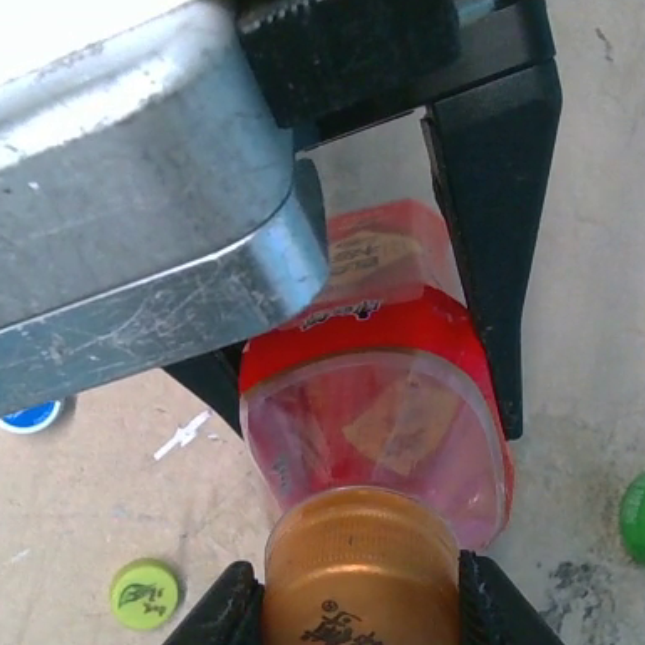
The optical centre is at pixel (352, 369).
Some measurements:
**Question:** What are the camera-frame x, y, z coordinates of the small white scrap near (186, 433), in centimeters? The axes are x right, y down, z forward.
**Answer:** (-7.9, 3.0, 31.2)

